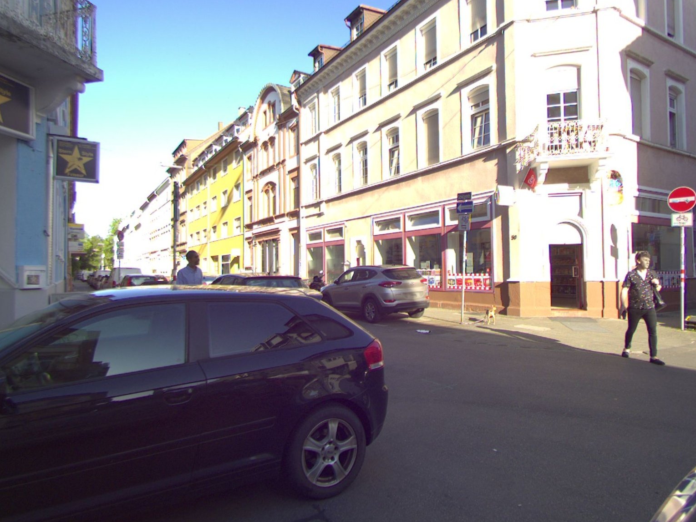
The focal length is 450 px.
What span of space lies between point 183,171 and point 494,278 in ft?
158

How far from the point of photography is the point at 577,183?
13.2 metres

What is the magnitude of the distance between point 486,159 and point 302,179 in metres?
13.4

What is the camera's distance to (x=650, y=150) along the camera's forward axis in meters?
14.0

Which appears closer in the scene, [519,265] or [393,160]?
[519,265]

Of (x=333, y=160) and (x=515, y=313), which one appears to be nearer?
(x=515, y=313)

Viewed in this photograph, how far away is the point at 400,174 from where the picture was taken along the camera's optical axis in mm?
18314

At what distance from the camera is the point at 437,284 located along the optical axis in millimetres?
16709

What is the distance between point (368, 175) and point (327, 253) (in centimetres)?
519

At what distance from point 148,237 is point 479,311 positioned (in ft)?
249

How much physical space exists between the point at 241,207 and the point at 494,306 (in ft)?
88.8

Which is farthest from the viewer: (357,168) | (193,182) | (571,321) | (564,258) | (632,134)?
(193,182)

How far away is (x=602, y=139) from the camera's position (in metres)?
12.8

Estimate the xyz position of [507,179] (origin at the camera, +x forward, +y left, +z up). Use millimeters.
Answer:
(14023, -4913, 2436)

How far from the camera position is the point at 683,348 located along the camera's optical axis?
875 centimetres

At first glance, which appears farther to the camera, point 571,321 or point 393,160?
point 393,160

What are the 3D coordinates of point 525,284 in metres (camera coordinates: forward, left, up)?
(13.48, -5.23, -0.66)

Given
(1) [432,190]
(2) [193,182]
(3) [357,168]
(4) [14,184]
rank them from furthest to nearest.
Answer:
(2) [193,182]
(3) [357,168]
(1) [432,190]
(4) [14,184]

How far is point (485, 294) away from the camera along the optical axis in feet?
48.3

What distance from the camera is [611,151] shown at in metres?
12.1

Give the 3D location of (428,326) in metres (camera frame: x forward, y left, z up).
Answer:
(11.67, -2.07, -1.62)

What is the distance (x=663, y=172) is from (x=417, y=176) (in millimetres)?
7892

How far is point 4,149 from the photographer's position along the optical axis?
6524mm
